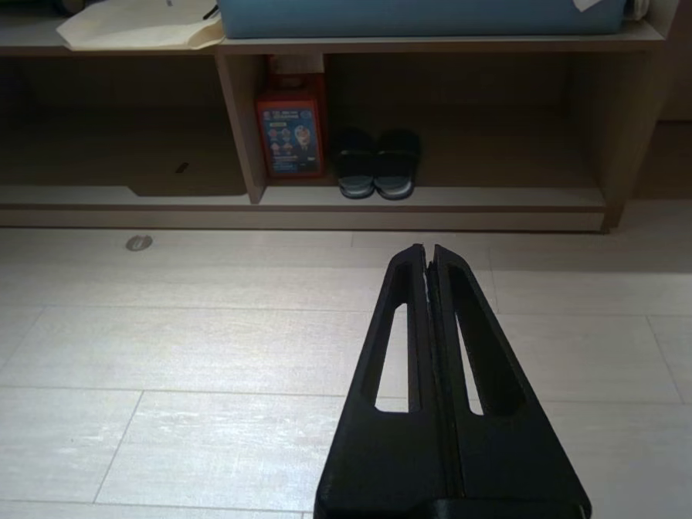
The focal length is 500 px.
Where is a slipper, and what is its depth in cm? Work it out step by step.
Position in the image: (400, 147)
Edge pixels: (375, 161), (416, 167)
Apparent size = sqrt((416 - 375)^2 + (167 - 161)^2) = 41 px
Real size ≈ 9.9 cm
Depth = focal length * real size / apparent size = 500 * 9.9 / 41 = 120.7 cm
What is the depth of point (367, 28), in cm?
89.3
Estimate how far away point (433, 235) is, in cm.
116.3
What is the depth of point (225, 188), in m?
1.19
